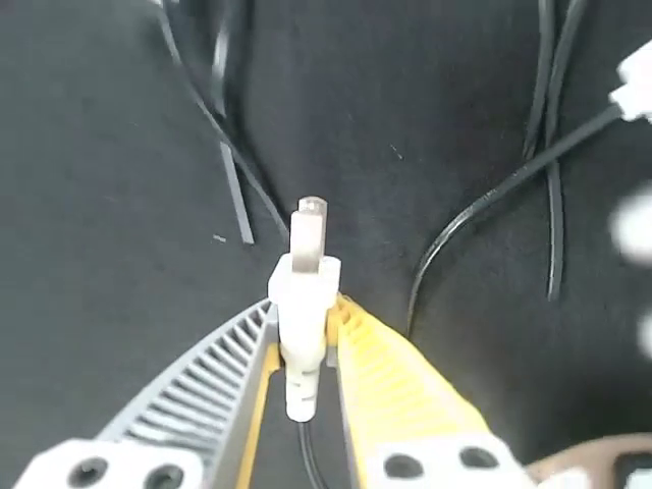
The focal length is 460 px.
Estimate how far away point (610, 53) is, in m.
0.175
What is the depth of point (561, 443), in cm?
20.3
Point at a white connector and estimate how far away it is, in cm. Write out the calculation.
Position in the image: (633, 96)
Opposite edges: (631, 55), (631, 120)
Size in the image = 120 − 55 = 65 px
Physical size ≈ 2.4 cm
Depth = focal length × physical size ÷ size in the image = 460 × 2.4 ÷ 65 = 17.0 cm
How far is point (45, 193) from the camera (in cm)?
24.9
